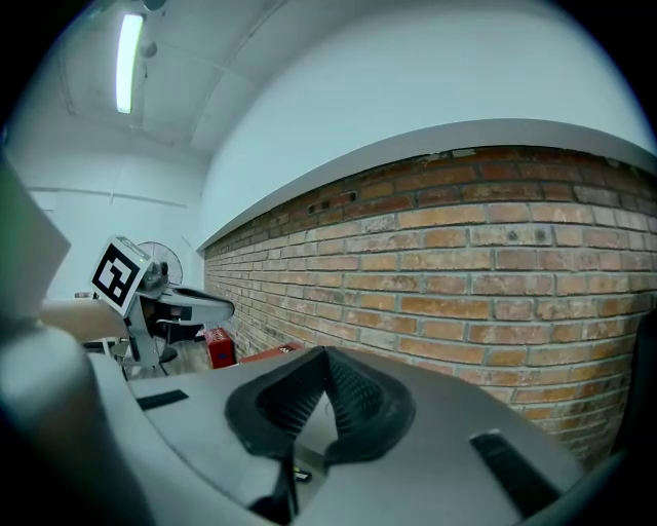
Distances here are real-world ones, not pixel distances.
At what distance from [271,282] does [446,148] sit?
854 mm

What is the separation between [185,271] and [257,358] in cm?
223.2

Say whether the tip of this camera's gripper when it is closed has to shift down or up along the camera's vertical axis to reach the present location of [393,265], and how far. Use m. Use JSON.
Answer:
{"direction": "up", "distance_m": 0.050}

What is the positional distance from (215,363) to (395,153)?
5.462 ft

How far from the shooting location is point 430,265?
13.93 inches

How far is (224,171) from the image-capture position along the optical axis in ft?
3.740

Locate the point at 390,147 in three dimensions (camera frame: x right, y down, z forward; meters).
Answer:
(0.154, -0.292, 0.318)

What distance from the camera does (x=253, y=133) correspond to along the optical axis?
81.0 centimetres

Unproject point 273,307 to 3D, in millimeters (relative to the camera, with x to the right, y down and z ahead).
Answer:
(-279, 218, 743)

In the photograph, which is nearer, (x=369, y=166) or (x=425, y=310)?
(x=425, y=310)

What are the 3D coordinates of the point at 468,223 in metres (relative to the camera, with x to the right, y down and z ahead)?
(0.342, -0.101, 0.297)

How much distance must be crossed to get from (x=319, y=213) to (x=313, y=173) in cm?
16.9

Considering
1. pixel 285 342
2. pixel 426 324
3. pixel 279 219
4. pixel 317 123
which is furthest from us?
pixel 279 219

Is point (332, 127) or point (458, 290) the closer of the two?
point (458, 290)

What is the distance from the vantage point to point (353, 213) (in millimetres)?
500

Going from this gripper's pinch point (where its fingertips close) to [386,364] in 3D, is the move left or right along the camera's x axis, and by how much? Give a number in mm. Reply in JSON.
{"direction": "right", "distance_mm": 41}

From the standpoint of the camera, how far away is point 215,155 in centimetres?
176.7

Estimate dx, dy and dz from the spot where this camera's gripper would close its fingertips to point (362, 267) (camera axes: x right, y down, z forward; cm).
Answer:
(11.2, -4.4, 36.4)

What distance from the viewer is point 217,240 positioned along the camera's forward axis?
1495mm

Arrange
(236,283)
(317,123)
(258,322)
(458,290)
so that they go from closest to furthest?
(458,290)
(317,123)
(258,322)
(236,283)

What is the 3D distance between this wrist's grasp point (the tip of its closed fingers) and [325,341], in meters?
0.487

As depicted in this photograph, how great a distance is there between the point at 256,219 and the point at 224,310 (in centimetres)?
87.7

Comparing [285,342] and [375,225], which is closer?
[375,225]

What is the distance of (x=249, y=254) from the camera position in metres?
0.936

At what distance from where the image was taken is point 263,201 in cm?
64.1

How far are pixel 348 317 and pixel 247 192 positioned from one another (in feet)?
2.516

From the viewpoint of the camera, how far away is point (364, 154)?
0.356 metres
